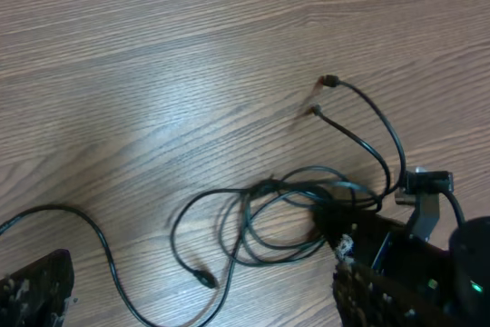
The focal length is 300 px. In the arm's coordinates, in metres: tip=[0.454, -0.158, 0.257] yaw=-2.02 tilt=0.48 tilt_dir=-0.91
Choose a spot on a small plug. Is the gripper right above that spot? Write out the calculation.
Small plug: pixel (203, 276)
Spot straight below the gripper: (156, 185)
Error right in the picture ≈ 0.059 m
Error up in the picture ≈ -0.115 m
Picture right, in the arm's axes = (cos(yaw), sin(yaw)) = (cos(-2.02), sin(-2.02)) = (-0.434, -0.901)
Picture up, in the arm's axes = (-sin(yaw), cos(yaw)) = (0.901, -0.434)
Move = error right × picture right + error up × picture up = 0.059 × (-0.434, -0.901) + (-0.115) × (0.901, -0.434) = (-0.129, -0.003) m
New position = tip + move = (0.454, -0.158) + (-0.129, -0.003) = (0.325, -0.161) m
Distance to move = √((-0.129)² + (-0.003)²) = 0.129 m
Lined up (within 0.02 m)? 0.129 ≥ 0.02, so no
